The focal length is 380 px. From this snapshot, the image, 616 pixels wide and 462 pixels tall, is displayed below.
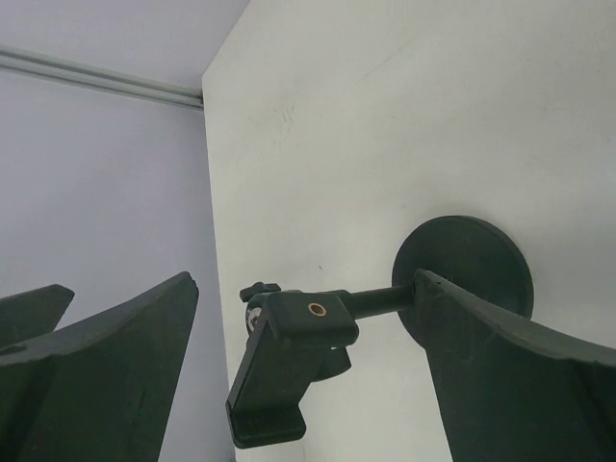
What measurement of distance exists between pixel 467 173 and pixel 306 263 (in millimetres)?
223

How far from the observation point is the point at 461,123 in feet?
0.943

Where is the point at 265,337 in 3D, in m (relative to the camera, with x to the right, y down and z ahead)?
(-0.017, 0.040, 0.149)

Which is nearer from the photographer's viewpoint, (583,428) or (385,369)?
(583,428)

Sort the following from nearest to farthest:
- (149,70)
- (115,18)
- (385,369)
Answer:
(385,369) < (115,18) < (149,70)

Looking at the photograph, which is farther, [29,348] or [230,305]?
[230,305]

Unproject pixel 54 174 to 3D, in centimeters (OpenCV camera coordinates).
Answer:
(-43.1, -10.4, 62.9)

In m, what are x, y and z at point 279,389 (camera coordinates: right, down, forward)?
(-0.013, 0.069, 0.168)

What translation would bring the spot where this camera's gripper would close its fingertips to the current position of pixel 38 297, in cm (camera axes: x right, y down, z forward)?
(-16.1, 1.9, 7.3)

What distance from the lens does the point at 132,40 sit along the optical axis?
633 millimetres

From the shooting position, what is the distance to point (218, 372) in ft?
2.343

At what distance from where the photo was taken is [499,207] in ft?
0.865

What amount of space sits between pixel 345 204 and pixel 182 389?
19.33 inches

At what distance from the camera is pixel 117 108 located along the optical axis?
0.718m

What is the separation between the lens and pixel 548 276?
0.238 metres

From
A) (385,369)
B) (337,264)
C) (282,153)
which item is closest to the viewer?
(385,369)

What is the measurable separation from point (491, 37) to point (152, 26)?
554mm

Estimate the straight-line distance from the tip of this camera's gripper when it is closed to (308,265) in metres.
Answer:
0.299

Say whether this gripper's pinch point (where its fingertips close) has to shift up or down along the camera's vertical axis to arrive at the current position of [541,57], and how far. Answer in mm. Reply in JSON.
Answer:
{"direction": "up", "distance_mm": 134}

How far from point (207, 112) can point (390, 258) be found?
1.736ft

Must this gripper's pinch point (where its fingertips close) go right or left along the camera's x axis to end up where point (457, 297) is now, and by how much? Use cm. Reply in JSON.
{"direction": "right", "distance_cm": 4.6}

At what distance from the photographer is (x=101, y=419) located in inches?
3.23

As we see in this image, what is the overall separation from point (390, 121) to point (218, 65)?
1.510ft

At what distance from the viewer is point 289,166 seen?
483mm

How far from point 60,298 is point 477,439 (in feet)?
0.775

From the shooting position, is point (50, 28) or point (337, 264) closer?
point (337, 264)

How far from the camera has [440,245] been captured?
0.288 m
